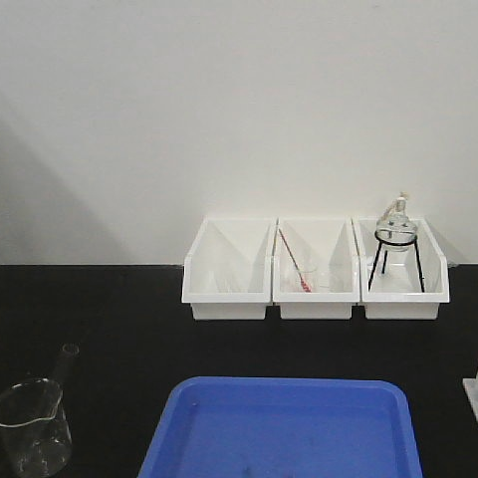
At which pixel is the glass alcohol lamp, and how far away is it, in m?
(396, 238), 0.948 m
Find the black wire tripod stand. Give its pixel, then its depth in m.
(380, 243), 1.041 m
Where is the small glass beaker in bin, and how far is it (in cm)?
(306, 280), 99.2 cm
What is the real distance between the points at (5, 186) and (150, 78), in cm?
38.7
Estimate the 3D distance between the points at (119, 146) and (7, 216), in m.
0.297
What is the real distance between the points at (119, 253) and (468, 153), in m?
0.777
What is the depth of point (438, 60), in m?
0.920
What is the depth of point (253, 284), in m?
1.011
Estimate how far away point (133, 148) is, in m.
0.989
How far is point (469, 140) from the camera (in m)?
0.986
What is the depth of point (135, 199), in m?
1.035
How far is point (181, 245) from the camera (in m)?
1.069
